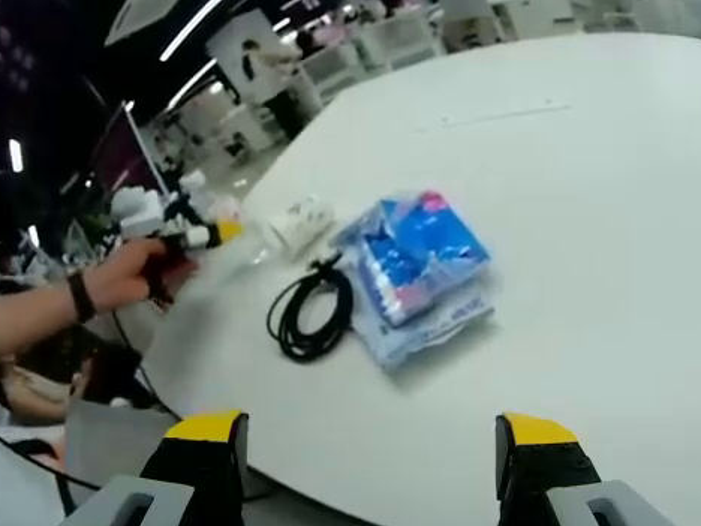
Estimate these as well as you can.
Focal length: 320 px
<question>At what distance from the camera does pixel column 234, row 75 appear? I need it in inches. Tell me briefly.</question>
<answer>Along the camera's viewing axis, pixel column 234, row 75 is 146.7 in out.</answer>
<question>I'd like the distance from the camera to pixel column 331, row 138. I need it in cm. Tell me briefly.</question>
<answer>The estimated depth of pixel column 331, row 138 from the camera is 76.5 cm.</answer>
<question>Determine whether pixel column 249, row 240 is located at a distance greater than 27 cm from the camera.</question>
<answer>Yep</answer>
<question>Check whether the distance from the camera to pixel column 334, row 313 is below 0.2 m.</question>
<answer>Nope</answer>
